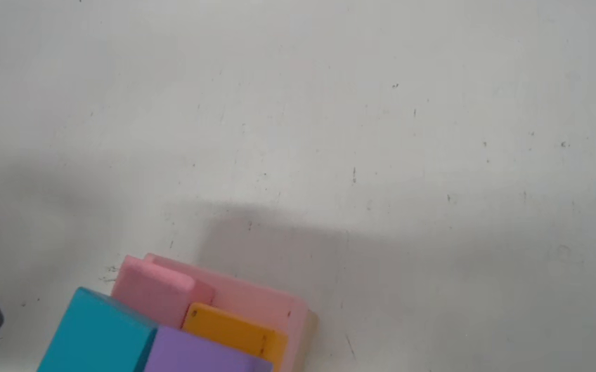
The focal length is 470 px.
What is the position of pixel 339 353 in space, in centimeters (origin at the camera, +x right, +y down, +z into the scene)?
(1.3, 5.3, 15.8)

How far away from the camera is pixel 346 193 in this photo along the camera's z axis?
17.8 centimetres

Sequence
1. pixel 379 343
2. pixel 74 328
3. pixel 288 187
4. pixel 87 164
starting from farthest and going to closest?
1. pixel 87 164
2. pixel 288 187
3. pixel 379 343
4. pixel 74 328

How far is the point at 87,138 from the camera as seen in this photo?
0.222 metres

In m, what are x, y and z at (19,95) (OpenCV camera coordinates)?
(-0.156, -0.047, 0.248)

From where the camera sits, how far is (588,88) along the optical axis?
0.171 meters

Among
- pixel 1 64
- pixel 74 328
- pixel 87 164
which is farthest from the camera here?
pixel 1 64

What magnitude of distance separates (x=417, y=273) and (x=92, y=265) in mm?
132

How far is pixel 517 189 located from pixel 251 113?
0.341 feet

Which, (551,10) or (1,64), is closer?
(551,10)

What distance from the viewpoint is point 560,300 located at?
0.149m

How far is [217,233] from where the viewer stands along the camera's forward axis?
0.185 m

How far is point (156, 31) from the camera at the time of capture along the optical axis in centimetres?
23.7

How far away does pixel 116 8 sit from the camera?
253 millimetres

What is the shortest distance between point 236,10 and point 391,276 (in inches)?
5.53

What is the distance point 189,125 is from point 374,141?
0.082 metres

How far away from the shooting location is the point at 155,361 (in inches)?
4.49

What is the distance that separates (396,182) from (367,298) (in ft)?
0.135

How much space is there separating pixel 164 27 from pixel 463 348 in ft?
0.629

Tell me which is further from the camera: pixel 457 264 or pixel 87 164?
pixel 87 164

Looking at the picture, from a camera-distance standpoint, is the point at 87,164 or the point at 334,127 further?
the point at 87,164

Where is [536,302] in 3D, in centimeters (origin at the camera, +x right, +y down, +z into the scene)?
(7.1, 3.4, 15.1)

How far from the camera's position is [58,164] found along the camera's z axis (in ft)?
0.723
